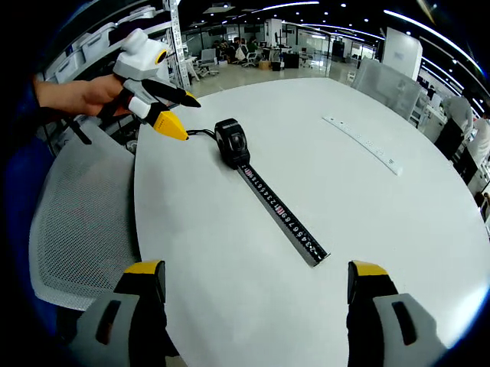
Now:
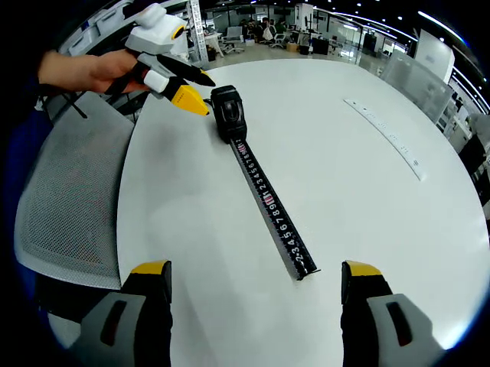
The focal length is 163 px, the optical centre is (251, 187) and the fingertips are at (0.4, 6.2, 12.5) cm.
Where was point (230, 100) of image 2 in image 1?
[236, 133]
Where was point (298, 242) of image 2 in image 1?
[309, 238]
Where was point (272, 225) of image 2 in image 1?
[286, 229]
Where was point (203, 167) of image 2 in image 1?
[217, 191]
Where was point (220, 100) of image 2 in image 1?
[227, 133]
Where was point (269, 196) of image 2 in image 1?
[279, 208]
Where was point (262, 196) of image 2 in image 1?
[274, 208]
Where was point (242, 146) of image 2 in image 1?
[248, 170]
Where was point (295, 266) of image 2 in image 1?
[311, 256]
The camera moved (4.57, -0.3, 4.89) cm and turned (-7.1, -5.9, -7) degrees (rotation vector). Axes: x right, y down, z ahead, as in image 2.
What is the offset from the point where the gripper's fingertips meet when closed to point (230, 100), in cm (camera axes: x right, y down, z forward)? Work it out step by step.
Match in image 1: (236, 133)
Lens distortion: noticeable, but triangulation still works here
Corrected for the turn = (236, 133) rotated by (7.1, 5.9, 7) degrees = (261, 109)
Disparity in x = 261 − 230 = 31 px
Pixels from centre = 261 − 251 = 10 px
Depth = (focal length × move right − pixels from centre × move ahead) / disparity = (163 × 4.57 − 10 × 4.89) / 31 = (744.91 − 48.9) / 31 = 696.01 / 31 = 22.5 cm
Right of the camera ≈ -3.2 cm
Down from the camera ≈ -13.4 cm
From the fingertips = (right, down, depth) − fingertips = (-3.2, -13.4, 22.5) − (0.4, 6.2, 12.5) = (-3.6, -19.6, 10.0) cm
If I closed now, would that point be between the fingertips? no
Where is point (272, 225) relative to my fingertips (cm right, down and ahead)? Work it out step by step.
Match in image 1: (286, 229)
Lens distortion: small
Corrected for the turn = (286, 229) rotated by (7.1, 5.9, 7) degrees = (299, 214)
Disparity in x = 299 − 272 = 27 px
Pixels from centre = 299 − 251 = 48 px
Depth = (focal length × move right − pixels from centre × move ahead) / disparity = (163 × 4.57 − 48 × 4.89) / 27 = (744.91 − 234.72) / 27 = 510.19 / 27 = 18.9 cm
Right of the camera ≈ 2.4 cm
Down from the camera ≈ 4.6 cm
From the fingertips = (right, down, depth) − fingertips = (2.4, 4.6, 18.9) − (0.4, 6.2, 12.5) = (2.0, -1.6, 6.4) cm
If I closed now, would that point be between the fingertips? no
